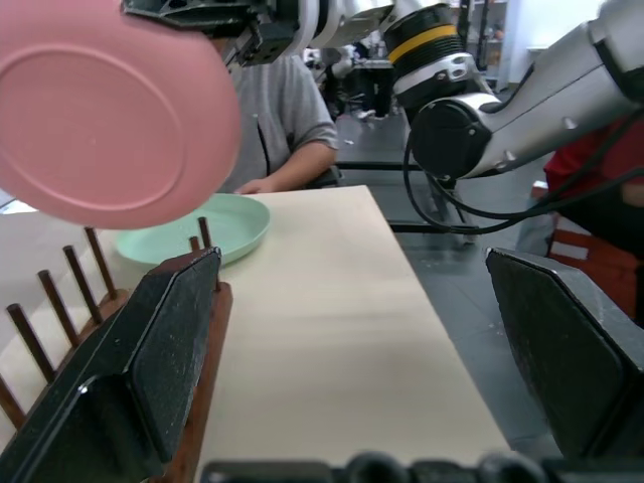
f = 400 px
Check if the point at 169,395 is closer to camera than the point at 323,157.
Answer: Yes
